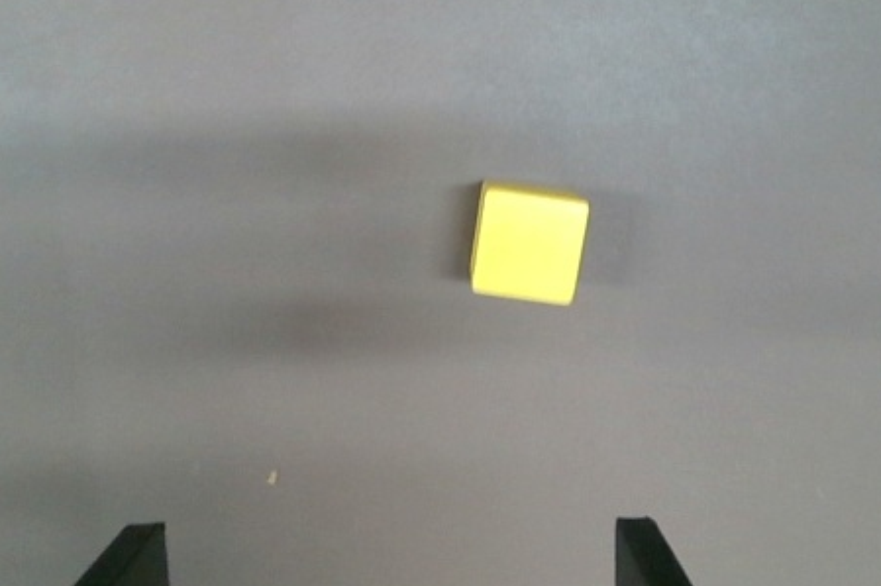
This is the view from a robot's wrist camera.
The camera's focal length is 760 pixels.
**Question:** What would you say the width of the yellow block at (530, 230) is? (in cm)
**Answer:** 5.0

**Question:** Where along the depth axis is the yellow block at (530, 230), counting from the camera? (in cm)
**Answer:** 35.9

